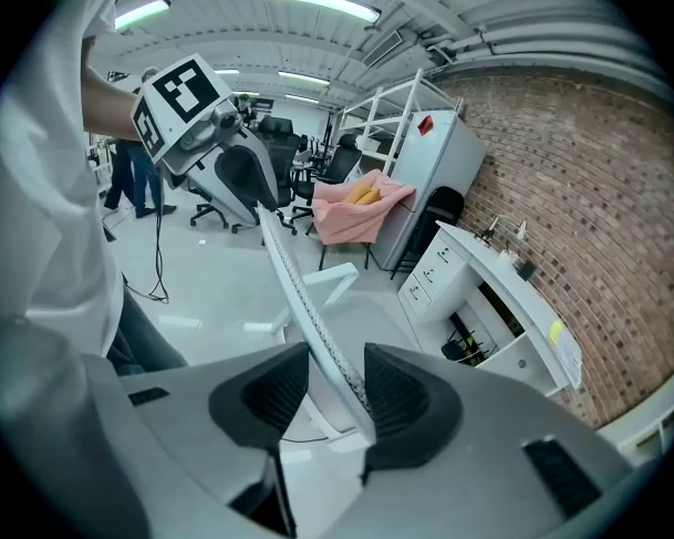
(1) Checking: how far is point (250, 172) from my camera right now? Use cm. Answer in JSON.
Solution: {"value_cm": 19}
(2) Checking: how far is point (363, 124) from my camera right now? Use cm. Answer in JSON.
Solution: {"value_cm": 206}
(3) Checking: how far is point (256, 322) from my camera right now? Use cm. Answer in JSON.
Solution: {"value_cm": 99}
(4) Checking: how far is point (386, 218) from my camera right now? Use cm. Answer in JSON.
Solution: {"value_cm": 161}
(5) Checking: how far is point (369, 111) from my camera right now? Use cm. Answer in JSON.
Solution: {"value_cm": 237}
(6) Checking: how far is point (386, 193) from my camera right now? Use cm. Answer in JSON.
Solution: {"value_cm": 132}
